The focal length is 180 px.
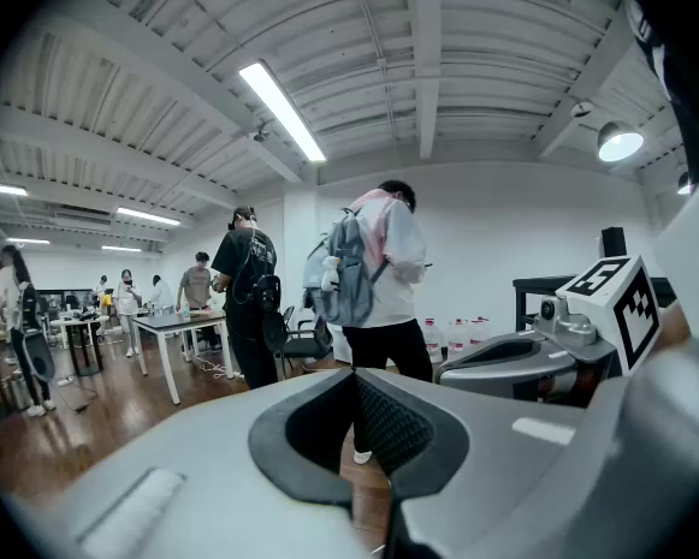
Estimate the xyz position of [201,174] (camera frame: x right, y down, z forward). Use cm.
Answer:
(-231.0, -165.9, 215.2)

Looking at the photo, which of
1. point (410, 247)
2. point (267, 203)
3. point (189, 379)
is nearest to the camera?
point (410, 247)

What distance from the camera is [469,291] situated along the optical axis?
6.721 feet

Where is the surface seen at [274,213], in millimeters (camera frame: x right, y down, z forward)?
(-1214, -1087, 2756)

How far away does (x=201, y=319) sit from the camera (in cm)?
149.0

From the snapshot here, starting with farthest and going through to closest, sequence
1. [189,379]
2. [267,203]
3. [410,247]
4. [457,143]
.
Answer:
[267,203] → [457,143] → [189,379] → [410,247]

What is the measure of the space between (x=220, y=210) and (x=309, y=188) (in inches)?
84.52

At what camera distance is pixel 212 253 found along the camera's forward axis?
317.6 cm

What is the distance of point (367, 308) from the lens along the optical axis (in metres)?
0.674

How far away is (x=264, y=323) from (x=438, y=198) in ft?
7.883

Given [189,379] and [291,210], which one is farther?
[291,210]

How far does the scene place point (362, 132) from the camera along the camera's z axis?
192.5 cm

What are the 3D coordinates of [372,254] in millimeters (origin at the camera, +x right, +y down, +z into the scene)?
(87, -96, 682)

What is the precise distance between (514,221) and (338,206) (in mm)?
2411

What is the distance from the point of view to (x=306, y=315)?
2.477m

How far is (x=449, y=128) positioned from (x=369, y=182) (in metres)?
1.285

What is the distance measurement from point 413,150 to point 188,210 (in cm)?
452.0

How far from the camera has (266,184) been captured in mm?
2798

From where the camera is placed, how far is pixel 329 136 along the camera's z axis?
6.367ft

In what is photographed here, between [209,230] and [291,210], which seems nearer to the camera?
[291,210]

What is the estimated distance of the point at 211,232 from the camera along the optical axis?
3.192 metres

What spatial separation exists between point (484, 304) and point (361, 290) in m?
2.149
